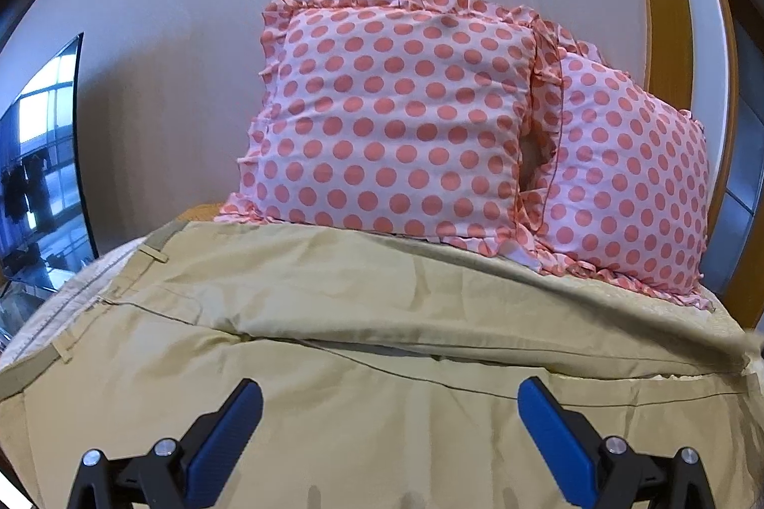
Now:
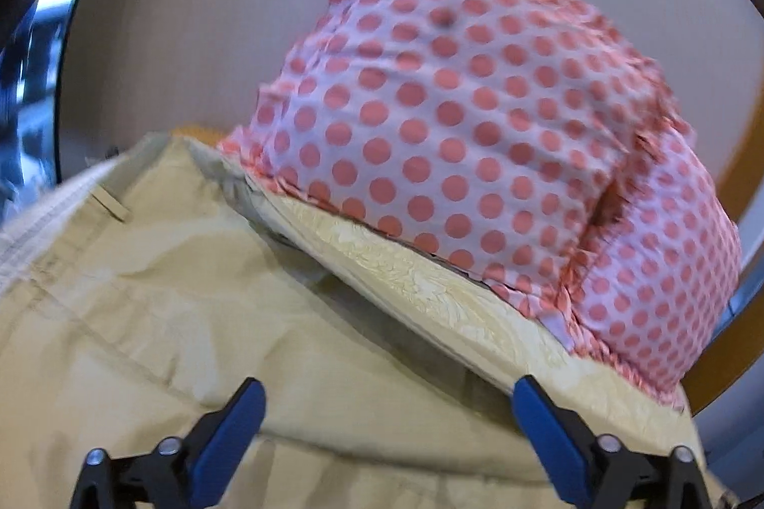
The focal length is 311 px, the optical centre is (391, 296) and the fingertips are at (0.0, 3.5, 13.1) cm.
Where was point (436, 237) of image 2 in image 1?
[387, 218]
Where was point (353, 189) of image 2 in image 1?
[317, 205]
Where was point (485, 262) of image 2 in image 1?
[433, 223]
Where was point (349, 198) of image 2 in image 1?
[317, 213]
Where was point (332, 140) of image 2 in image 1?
[292, 177]
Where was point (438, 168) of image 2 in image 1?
[368, 167]
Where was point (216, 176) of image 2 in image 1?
[226, 232]
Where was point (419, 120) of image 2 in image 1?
[344, 140]
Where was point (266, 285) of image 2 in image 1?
[263, 269]
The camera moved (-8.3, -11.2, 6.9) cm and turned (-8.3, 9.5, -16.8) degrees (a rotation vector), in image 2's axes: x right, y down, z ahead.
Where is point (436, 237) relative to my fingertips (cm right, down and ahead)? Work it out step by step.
Same point in image 1: (387, 218)
Lens distortion: small
Without the rotation = (387, 218) rotated by (8.3, -9.5, 16.8) degrees = (365, 162)
Parallax in y = 162 - 237 = -75 px
Pixels from centre = 162 - 296 = -134 px
Depth = (focal length * move down - pixels from centre * move ahead) / parallax = (311 * (-11.2) - (-134) * 6.9) / (-75) = (-3483.2 - (-924.6)) / (-75) = -2558.6 / (-75) = 34.1 cm
Right of the camera = (x - centre x) * depth / focal length = (436 - 391) * 34.1 / 311 = 4.9 cm
Down from the camera = (y - centre y) * depth / focal length = (237 - 296) * 34.1 / 311 = -6.5 cm
From the fingertips = (right, down, depth) - fingertips = (4.9, -6.5, 34.1) - (0.0, 3.5, 13.1) = (4.9, -10.0, 21.0) cm
Is that point where the fingertips would close? no
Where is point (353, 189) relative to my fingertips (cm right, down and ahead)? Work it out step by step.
Same point in image 1: (317, 205)
Lens distortion: small
Without the rotation = (317, 205) rotated by (8.3, -9.5, 16.8) degrees = (295, 120)
Parallax in y = 120 - 189 = -69 px
Pixels from centre = 120 - 296 = -176 px
Depth = (focal length * move down - pixels from centre * move ahead) / parallax = (311 * (-11.2) - (-176) * 6.9) / (-69) = (-3483.2 - (-1214.4)) / (-69) = -2268.8 / (-69) = 32.9 cm
Right of the camera: about -4.3 cm
Down from the camera: about -11.9 cm
From the fingertips = (right, down, depth) - fingertips = (-4.3, -11.9, 32.9) - (0.0, 3.5, 13.1) = (-4.3, -15.4, 19.8) cm
Is that point where the fingertips would close? no
